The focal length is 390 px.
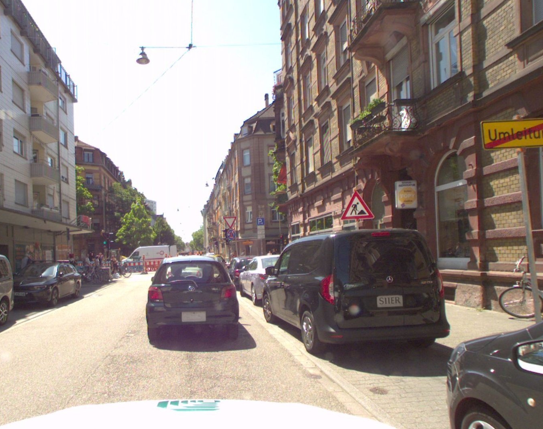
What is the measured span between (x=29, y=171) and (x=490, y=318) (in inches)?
955

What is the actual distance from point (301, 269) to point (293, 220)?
61.1 ft

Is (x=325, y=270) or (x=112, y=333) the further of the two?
(x=112, y=333)

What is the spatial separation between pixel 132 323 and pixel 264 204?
40.7m

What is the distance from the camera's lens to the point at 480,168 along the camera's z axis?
33.1 ft

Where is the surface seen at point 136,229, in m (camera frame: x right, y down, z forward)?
(-19.10, 2.00, 52.47)

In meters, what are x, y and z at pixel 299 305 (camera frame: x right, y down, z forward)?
(0.41, 1.47, 6.52)

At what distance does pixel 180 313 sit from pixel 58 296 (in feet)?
26.9

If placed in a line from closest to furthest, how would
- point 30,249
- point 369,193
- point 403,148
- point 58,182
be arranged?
point 403,148
point 369,193
point 30,249
point 58,182

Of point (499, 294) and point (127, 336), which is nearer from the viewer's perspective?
point (499, 294)

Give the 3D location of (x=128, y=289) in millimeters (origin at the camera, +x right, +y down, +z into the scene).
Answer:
(-7136, 3638, 18186)

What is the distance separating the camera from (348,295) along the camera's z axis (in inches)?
223

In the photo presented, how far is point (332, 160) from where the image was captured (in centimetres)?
1851

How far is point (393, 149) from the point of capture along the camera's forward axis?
12479 mm

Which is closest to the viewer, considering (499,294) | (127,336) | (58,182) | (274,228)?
(499,294)

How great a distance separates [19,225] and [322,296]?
2040 centimetres

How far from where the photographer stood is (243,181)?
4997 cm

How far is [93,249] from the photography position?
68310 millimetres

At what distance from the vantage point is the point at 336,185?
1834cm

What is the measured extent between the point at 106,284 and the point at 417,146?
668 inches

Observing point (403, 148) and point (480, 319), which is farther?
point (403, 148)

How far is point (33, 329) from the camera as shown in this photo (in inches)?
305

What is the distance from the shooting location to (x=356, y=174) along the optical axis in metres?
16.1
